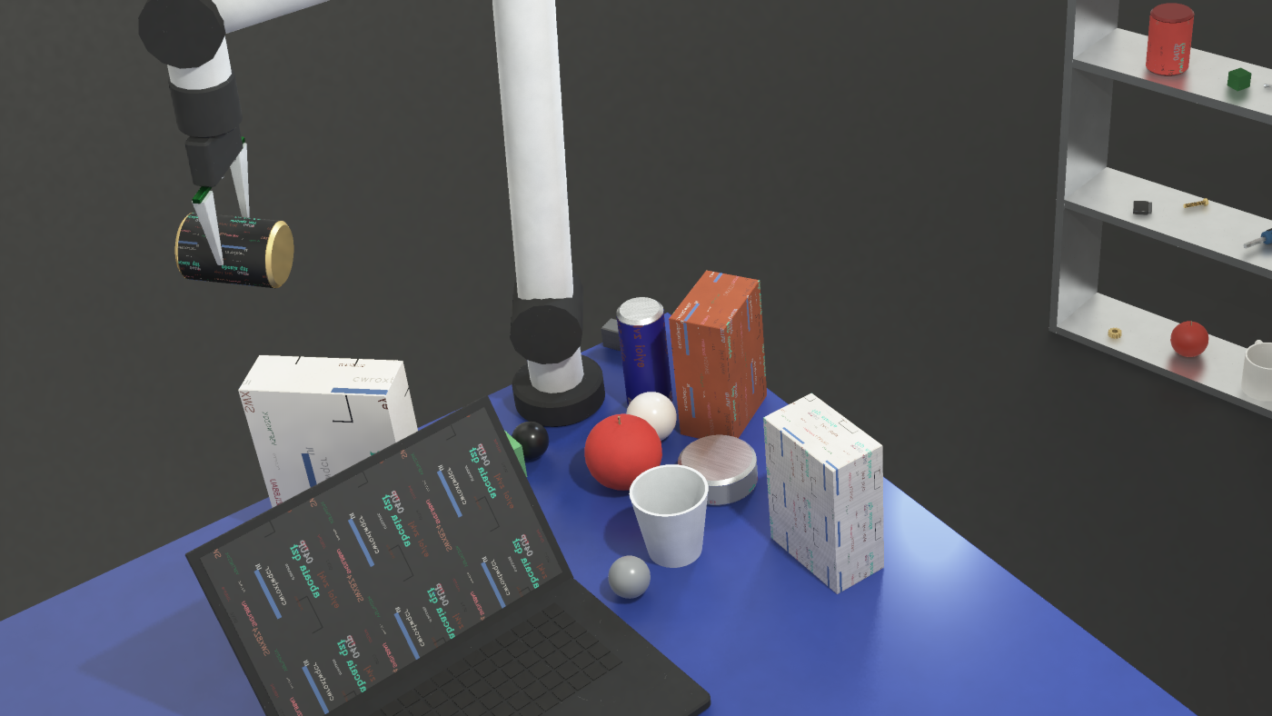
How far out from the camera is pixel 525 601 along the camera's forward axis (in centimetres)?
173.4

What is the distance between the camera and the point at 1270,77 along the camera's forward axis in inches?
119.35

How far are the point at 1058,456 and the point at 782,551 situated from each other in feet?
5.14

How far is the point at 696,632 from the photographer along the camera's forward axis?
1697mm

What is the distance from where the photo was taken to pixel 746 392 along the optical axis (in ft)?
6.33

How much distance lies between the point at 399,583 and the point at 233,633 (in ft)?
0.55

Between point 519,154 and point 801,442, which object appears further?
point 519,154

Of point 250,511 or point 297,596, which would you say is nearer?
point 297,596

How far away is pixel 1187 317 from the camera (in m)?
3.52

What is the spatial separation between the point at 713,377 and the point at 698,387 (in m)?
0.03

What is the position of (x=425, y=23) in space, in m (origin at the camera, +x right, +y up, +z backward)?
(-0.612, 0.974, -5.020)

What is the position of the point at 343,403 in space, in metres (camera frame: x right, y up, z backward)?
(-0.295, -0.046, -1.745)

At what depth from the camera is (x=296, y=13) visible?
5164 millimetres

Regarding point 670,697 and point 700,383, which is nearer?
point 670,697

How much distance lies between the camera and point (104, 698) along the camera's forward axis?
1.70 metres

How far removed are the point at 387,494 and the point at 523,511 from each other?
145mm

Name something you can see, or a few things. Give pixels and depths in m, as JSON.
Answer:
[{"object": "cup", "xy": [670, 498], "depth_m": 1.797}, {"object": "ball", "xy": [654, 412], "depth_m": 1.907}]

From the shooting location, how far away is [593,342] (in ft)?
11.97
